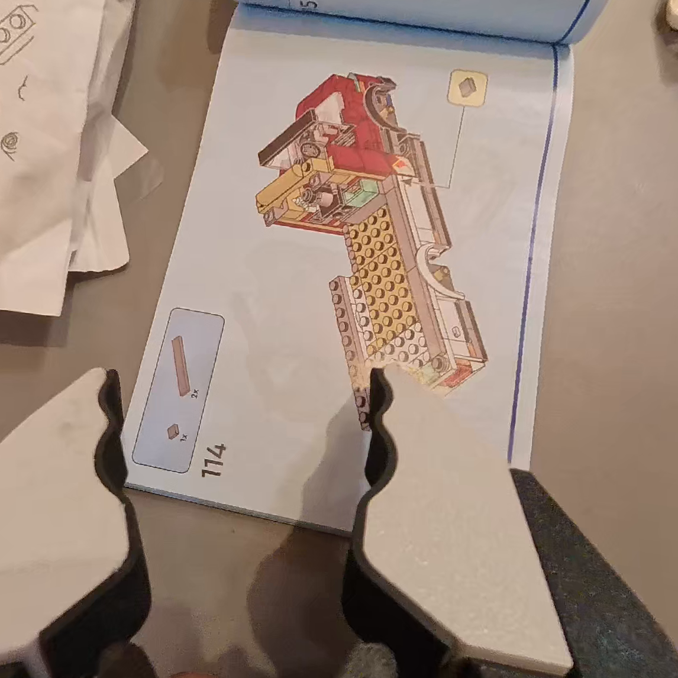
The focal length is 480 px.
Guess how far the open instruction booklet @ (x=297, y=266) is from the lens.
roughly 6.7 in
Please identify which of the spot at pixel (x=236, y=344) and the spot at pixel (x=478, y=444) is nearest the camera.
the spot at pixel (x=478, y=444)
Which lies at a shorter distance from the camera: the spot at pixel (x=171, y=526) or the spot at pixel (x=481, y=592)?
the spot at pixel (x=481, y=592)
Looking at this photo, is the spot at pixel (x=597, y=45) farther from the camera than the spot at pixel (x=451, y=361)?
yes
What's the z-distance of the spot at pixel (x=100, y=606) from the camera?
roughly 2.2 in
